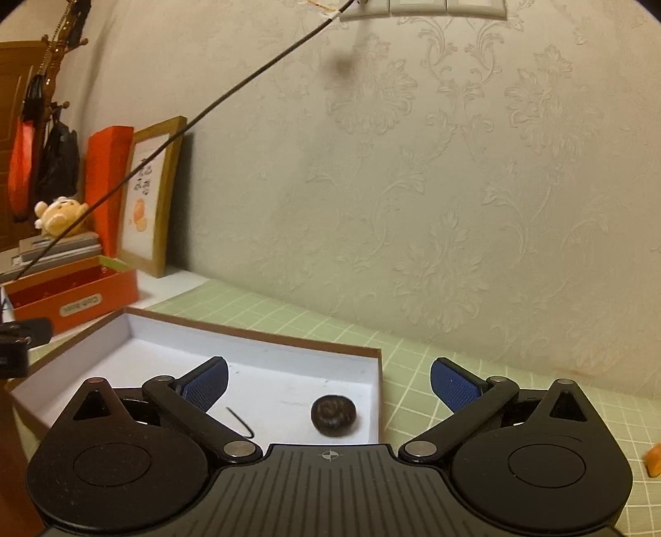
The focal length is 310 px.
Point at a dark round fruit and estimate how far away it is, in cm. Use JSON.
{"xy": [334, 414], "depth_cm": 24.2}
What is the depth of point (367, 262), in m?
0.46
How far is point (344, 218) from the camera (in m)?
0.46
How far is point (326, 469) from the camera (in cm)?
5.2
